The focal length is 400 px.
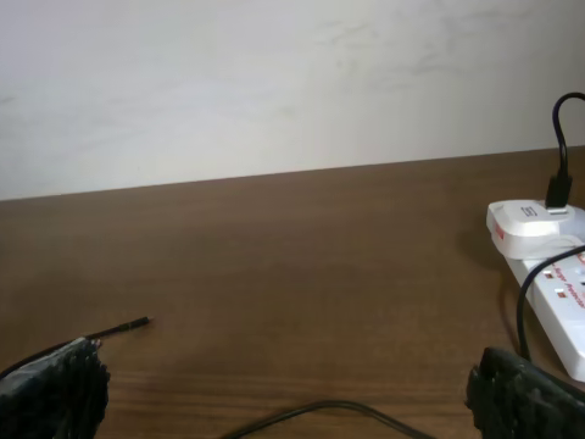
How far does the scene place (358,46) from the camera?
0.53m

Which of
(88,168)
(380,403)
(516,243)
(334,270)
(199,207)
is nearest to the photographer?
(380,403)

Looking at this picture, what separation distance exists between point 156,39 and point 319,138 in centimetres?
27.0

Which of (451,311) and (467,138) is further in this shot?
(467,138)

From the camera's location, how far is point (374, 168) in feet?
1.94

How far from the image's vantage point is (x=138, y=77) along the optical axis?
57.9 cm

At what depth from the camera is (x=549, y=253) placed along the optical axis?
0.32 m

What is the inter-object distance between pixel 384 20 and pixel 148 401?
0.50m

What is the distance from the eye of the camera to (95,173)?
2.181 feet

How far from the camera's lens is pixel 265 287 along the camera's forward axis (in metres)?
0.39

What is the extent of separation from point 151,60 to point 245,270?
1.157 ft

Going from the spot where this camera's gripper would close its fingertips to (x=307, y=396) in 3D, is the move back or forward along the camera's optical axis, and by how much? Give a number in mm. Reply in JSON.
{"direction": "forward", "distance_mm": 184}

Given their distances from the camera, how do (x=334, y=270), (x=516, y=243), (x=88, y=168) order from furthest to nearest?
(x=88, y=168), (x=334, y=270), (x=516, y=243)

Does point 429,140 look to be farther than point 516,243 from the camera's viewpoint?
Yes

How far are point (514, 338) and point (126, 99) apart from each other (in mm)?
584

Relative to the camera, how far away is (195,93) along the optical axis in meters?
0.58

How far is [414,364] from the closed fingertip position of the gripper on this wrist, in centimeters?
22.5

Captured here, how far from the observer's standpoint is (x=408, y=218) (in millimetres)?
459

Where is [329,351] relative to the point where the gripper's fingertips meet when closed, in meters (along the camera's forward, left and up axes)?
(0.215, -0.030, -0.069)

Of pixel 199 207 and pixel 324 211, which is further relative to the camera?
pixel 199 207

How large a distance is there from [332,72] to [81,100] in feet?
1.27

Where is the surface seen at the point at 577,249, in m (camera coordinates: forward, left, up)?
(0.321, -0.232, -0.024)

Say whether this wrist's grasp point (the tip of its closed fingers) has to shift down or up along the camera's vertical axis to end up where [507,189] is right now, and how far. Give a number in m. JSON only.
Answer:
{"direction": "up", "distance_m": 0.071}

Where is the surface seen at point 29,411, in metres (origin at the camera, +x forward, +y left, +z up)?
(0.071, 0.047, -0.035)

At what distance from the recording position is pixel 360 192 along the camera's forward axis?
1.758ft

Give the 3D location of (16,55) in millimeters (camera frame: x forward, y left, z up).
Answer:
(581, 411, 244)

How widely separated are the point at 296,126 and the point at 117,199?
0.32 meters
